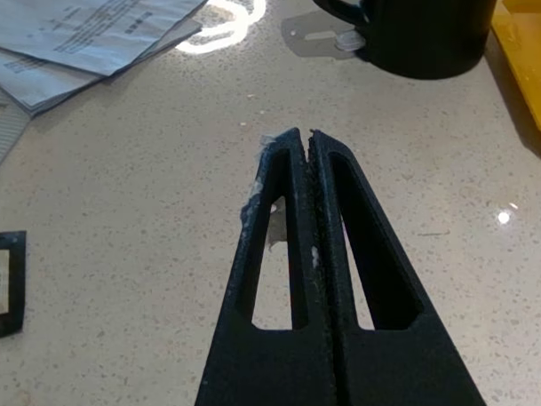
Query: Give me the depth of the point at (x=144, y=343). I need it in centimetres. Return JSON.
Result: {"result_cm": 38.6}
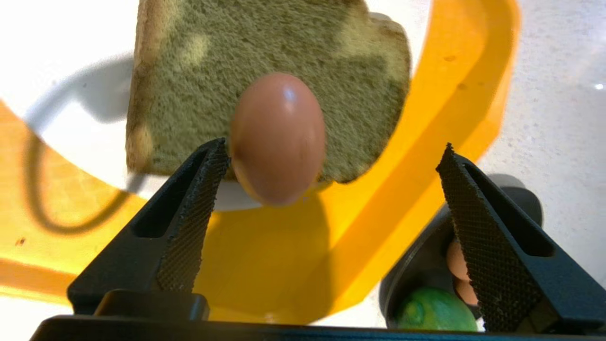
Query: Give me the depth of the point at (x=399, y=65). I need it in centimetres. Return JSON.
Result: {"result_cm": 16.0}
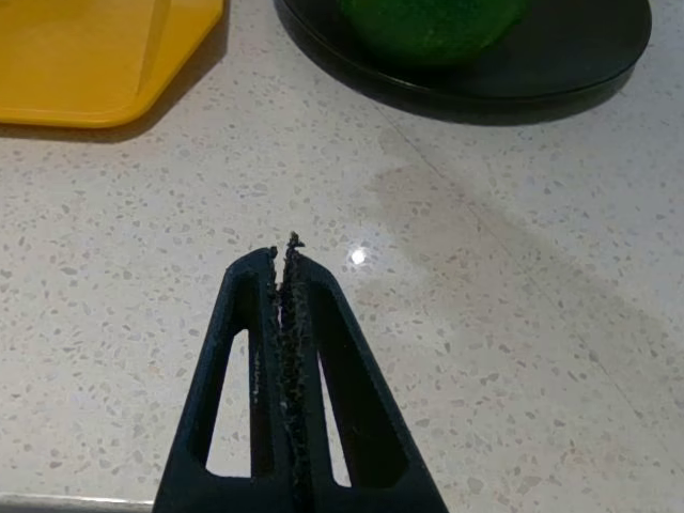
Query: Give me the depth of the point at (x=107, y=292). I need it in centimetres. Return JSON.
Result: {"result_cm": 25.8}
